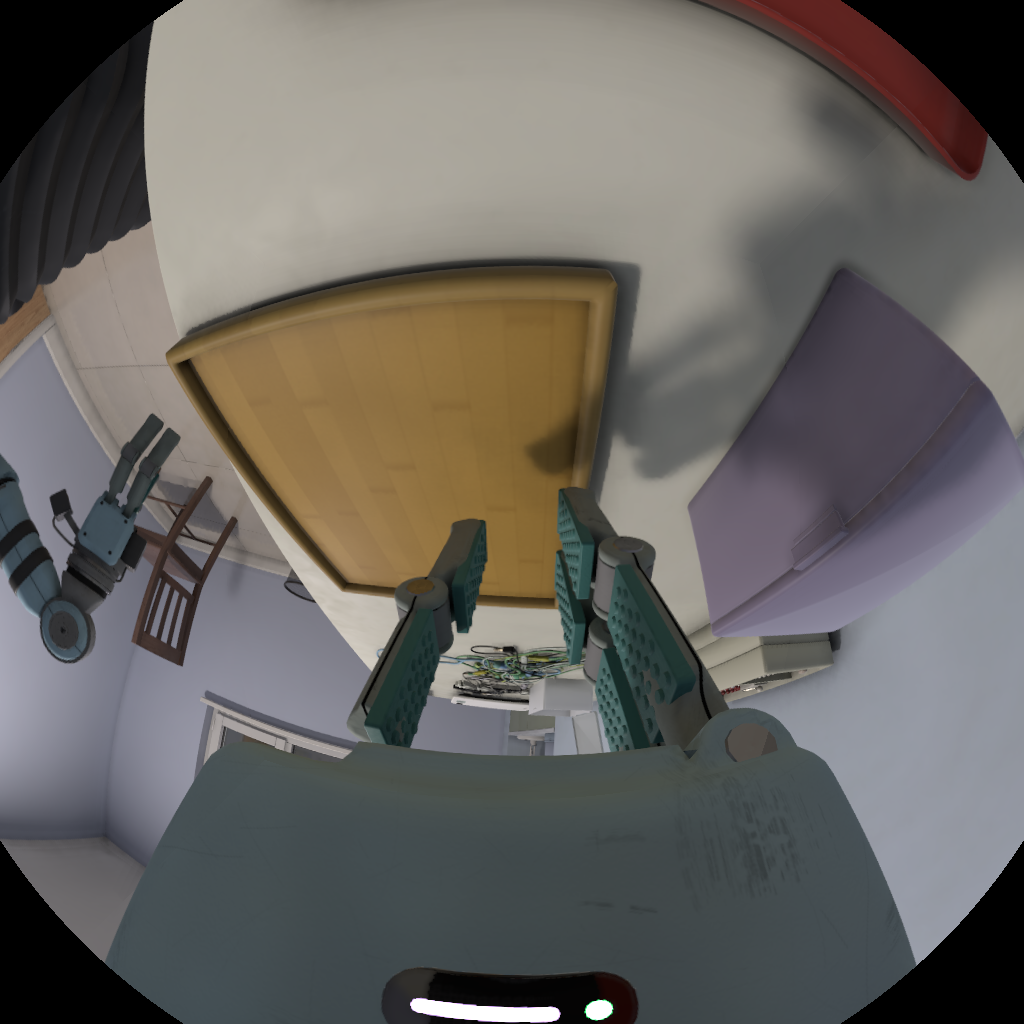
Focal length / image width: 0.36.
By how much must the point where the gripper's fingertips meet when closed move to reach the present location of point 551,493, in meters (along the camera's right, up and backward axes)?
(0.016, 0.027, -0.049)

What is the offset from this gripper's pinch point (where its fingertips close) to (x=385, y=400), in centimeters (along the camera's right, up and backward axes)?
(-5.5, 6.3, -0.9)

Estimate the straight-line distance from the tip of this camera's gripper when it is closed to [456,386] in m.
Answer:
0.069

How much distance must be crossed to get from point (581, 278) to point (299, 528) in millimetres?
230

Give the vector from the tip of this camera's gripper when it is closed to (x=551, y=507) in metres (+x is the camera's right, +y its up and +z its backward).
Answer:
(0.017, 0.020, -0.058)

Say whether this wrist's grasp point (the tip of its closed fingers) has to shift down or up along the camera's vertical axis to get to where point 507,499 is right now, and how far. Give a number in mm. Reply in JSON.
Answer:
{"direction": "up", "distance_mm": 24}

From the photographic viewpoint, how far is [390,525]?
21.3 centimetres

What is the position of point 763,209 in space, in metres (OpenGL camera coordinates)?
(0.079, 0.095, -0.067)

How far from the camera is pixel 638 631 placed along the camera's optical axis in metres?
0.066

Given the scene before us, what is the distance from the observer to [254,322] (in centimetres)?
9.9

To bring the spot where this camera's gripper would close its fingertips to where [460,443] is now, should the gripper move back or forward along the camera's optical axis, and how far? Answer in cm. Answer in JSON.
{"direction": "forward", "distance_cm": 2.6}

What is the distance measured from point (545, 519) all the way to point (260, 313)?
167mm

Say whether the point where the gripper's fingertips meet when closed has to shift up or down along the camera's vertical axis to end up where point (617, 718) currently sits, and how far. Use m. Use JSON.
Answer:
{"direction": "down", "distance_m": 0.030}

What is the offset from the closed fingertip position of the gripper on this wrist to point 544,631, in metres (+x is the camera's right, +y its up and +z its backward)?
(0.031, -0.110, -0.248)

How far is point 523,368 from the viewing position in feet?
0.405

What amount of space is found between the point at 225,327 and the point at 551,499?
170 mm

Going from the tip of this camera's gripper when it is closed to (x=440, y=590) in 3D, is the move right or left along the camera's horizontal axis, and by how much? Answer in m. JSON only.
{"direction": "left", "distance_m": 0.022}

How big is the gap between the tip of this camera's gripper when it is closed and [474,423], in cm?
5.9

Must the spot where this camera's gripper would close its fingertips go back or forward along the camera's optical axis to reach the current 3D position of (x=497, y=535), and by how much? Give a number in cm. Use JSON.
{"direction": "forward", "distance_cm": 8.4}

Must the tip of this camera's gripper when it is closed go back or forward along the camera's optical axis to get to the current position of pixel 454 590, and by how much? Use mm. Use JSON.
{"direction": "back", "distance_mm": 30}
